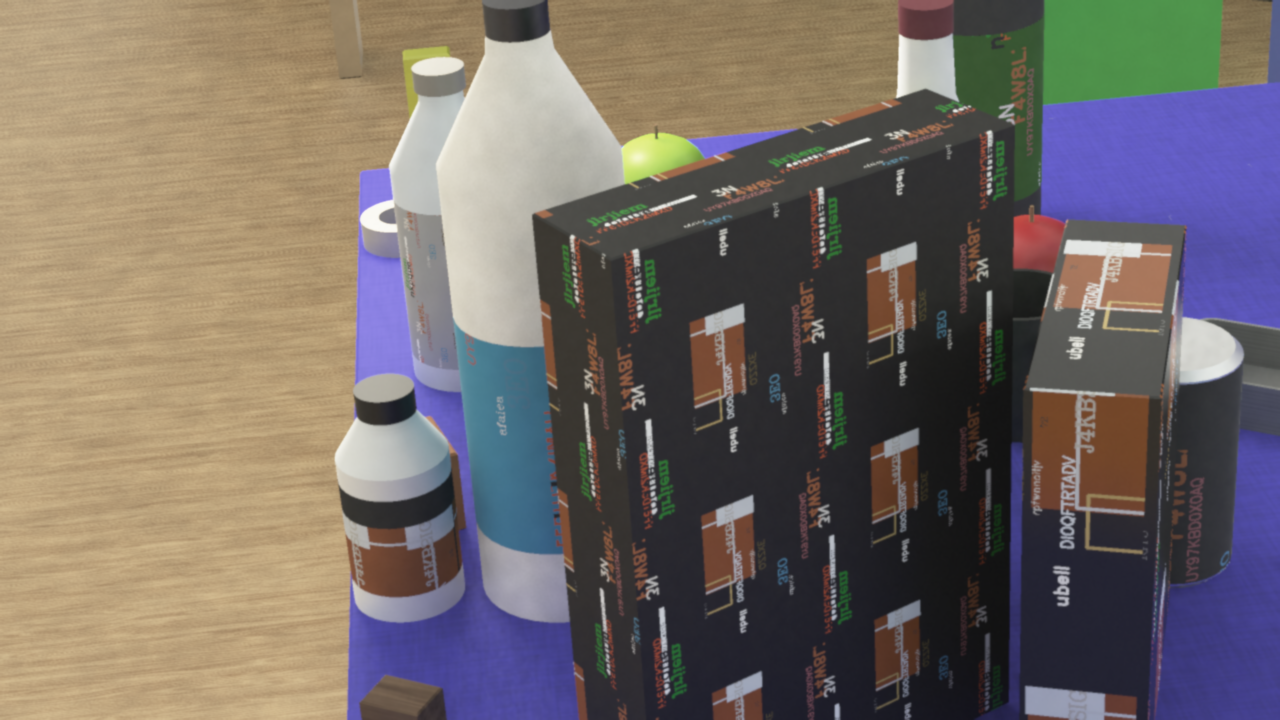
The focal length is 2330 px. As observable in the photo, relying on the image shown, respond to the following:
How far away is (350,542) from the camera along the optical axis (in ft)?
3.830

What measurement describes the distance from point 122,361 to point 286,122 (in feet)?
3.218

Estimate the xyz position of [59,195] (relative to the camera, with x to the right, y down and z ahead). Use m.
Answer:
(-1.038, -0.294, 4.161)

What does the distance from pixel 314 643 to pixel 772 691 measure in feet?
6.264

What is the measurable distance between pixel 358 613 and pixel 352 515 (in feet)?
0.194

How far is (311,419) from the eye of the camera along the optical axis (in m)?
3.344

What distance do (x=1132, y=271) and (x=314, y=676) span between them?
190.1 centimetres

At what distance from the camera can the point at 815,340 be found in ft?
3.045

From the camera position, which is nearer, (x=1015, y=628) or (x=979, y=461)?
(x=979, y=461)

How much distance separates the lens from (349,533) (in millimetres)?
1165

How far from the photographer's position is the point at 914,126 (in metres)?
0.952

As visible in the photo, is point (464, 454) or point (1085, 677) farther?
point (464, 454)

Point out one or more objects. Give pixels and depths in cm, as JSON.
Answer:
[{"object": "box", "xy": [1101, 473], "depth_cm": 93.3}]

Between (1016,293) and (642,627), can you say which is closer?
(642,627)

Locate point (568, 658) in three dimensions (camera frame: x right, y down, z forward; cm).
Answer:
(-3.5, 14.6, 113.5)

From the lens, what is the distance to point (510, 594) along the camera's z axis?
3.830 ft

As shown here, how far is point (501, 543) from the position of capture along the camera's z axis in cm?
115.5

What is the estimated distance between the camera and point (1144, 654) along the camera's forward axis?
96.7 centimetres
